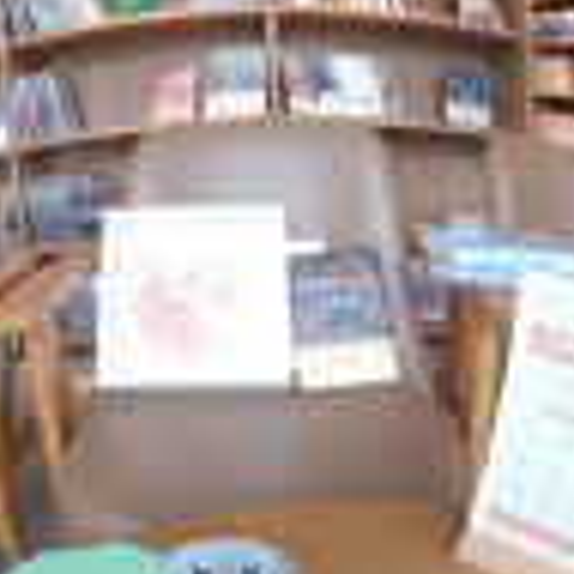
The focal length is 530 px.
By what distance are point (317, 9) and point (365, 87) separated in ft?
1.023

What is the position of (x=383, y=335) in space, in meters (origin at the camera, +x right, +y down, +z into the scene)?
(0.151, 0.071, 0.815)

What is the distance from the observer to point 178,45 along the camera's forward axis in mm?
1822

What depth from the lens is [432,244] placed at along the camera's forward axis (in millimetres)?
701

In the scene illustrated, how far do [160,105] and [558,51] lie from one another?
2.623 metres

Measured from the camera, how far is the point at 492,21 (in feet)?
5.392

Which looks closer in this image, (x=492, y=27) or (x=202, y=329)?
(x=202, y=329)

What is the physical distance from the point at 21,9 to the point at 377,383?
1648mm

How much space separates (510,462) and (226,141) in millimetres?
752

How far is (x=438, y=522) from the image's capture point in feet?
1.258

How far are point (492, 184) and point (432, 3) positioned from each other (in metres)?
1.320

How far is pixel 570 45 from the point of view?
8.558 ft

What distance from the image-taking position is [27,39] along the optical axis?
4.847ft

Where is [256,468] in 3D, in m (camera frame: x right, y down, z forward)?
(-0.034, 0.211, 0.596)

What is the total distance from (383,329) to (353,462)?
0.264 metres

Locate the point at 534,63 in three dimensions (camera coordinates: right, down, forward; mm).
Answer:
(1690, -1635, 3088)

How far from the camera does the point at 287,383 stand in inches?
31.36

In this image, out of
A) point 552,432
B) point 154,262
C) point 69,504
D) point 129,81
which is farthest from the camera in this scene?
point 129,81

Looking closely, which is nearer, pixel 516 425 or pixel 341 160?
pixel 516 425

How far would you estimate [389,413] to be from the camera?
0.718m

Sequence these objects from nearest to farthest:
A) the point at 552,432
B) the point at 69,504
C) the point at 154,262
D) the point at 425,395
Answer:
1. the point at 552,432
2. the point at 69,504
3. the point at 425,395
4. the point at 154,262

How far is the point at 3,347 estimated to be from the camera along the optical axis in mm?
798

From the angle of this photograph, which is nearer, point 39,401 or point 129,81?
point 39,401
